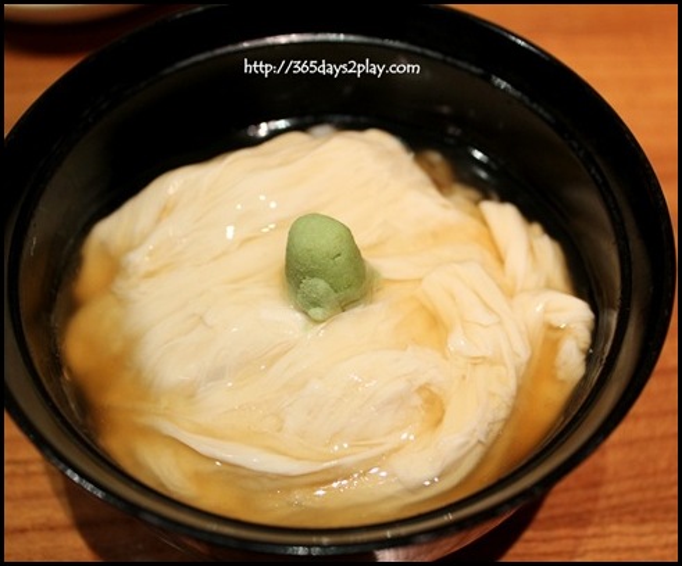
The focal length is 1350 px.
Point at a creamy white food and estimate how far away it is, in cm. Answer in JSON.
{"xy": [293, 375], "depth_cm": 23.8}
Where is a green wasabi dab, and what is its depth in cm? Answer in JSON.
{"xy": [324, 267], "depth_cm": 22.9}
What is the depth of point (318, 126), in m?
0.295
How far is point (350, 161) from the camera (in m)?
0.270
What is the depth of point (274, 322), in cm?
24.2
